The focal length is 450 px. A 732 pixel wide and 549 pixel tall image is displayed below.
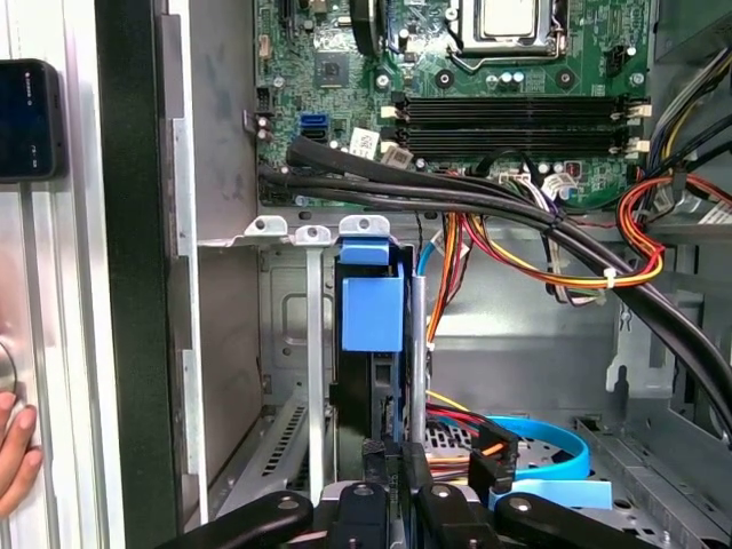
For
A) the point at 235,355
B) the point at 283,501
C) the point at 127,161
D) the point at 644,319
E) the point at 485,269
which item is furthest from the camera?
the point at 485,269

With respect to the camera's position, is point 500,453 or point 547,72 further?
point 547,72

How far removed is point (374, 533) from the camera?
0.299 feet

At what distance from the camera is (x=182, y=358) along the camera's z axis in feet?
0.501

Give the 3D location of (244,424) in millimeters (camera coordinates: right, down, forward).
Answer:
(-73, 86, 268)

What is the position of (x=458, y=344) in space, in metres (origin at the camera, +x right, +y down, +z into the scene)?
(0.064, 0.045, 0.317)

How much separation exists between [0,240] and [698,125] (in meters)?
0.485

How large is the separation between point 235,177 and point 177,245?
0.398 feet

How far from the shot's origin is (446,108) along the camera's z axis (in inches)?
11.08

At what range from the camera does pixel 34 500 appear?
345mm

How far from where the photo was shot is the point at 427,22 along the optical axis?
282mm

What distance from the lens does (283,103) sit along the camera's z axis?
11.41 inches

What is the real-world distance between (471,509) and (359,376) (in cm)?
7.1

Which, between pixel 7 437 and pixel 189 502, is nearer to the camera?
pixel 189 502

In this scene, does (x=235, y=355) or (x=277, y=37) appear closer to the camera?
(x=235, y=355)

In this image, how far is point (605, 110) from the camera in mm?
276

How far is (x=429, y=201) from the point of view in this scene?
0.737 ft

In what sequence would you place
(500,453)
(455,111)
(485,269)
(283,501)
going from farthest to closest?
1. (485,269)
2. (455,111)
3. (500,453)
4. (283,501)

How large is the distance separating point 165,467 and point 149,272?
6.5 centimetres

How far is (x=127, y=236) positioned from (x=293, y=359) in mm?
193

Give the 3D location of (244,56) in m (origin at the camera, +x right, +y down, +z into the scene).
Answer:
(-0.074, -0.135, 0.271)

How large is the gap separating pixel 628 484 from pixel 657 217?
16.0 centimetres

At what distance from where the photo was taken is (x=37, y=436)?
0.340 metres
